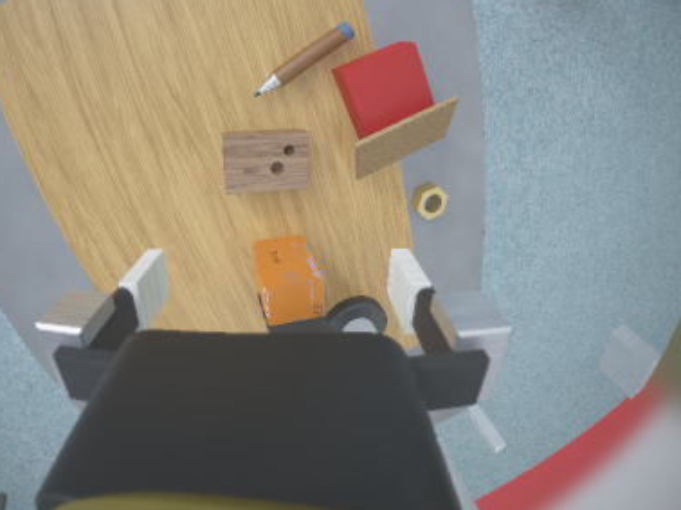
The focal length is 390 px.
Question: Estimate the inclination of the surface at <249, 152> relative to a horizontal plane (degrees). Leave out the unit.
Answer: 0

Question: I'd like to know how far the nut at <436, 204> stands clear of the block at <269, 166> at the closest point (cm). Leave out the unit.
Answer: 14

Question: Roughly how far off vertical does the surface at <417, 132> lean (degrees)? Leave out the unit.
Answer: 48

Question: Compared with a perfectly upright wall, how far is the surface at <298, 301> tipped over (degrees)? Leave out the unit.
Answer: 90

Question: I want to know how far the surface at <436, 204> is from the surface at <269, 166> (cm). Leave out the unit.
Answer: 22

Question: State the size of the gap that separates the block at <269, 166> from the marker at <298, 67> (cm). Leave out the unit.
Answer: 4

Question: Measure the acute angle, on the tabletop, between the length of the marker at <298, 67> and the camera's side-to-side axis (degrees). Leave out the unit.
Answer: 33

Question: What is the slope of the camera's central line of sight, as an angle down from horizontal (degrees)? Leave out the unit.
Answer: 54

